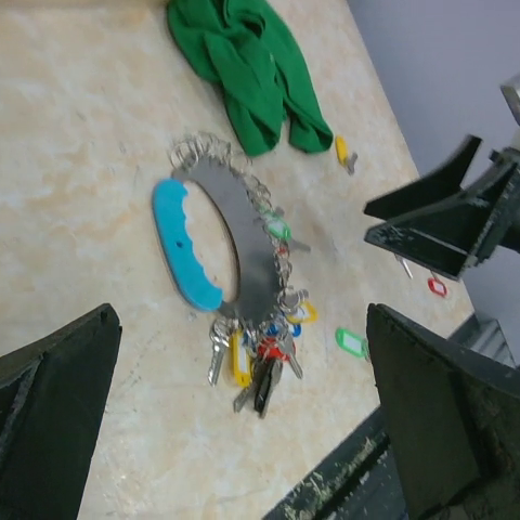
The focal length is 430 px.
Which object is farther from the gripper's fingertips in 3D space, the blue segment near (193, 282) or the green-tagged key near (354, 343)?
the green-tagged key
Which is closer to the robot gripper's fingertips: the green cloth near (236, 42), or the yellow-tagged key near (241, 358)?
the yellow-tagged key
